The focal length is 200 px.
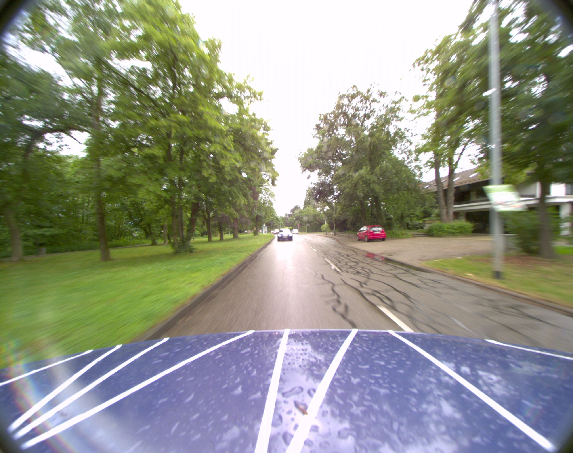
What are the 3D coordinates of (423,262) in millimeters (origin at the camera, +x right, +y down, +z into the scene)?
(6151, 1544, 9115)

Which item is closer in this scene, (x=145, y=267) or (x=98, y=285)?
(x=98, y=285)

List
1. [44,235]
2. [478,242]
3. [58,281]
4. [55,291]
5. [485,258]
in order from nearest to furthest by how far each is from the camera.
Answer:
[55,291] → [58,281] → [485,258] → [478,242] → [44,235]

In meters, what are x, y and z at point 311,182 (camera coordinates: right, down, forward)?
(3.44, -6.49, 28.57)

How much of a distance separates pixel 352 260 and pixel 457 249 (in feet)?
22.4

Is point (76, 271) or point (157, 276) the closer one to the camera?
point (157, 276)

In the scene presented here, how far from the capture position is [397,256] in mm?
11052

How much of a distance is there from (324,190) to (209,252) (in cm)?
1869

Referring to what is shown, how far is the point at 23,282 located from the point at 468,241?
24.1m

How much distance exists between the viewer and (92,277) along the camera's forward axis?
25.7 ft

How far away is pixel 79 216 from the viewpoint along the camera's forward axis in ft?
90.7

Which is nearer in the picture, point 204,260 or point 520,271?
point 520,271

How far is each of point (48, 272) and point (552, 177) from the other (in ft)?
70.5

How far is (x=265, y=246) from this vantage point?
55.1 ft

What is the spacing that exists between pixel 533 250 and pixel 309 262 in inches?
338

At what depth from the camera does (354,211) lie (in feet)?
90.0

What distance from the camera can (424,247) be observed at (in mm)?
13040

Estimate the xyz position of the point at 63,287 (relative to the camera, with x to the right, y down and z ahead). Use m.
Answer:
(-6.91, 1.81, 6.20)

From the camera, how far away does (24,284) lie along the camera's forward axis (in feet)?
24.8

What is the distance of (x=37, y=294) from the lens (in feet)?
18.5

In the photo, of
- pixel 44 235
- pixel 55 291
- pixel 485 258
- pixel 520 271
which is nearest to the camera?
pixel 55 291

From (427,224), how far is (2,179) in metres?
33.9

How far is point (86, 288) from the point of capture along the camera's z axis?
5979mm
